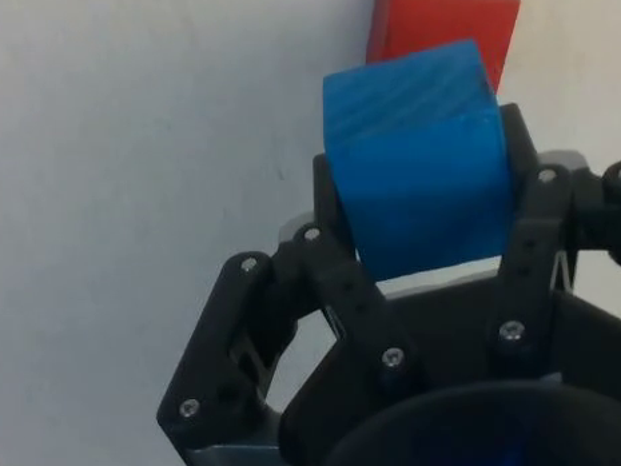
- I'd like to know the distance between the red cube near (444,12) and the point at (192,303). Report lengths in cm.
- 22.4 cm.
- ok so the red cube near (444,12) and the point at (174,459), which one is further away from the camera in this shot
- The point at (174,459).
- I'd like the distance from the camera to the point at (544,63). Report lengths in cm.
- 37.7 cm.
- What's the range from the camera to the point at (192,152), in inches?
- 15.9 in.
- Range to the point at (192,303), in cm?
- 45.7 cm.
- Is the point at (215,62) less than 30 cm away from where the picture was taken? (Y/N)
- N.
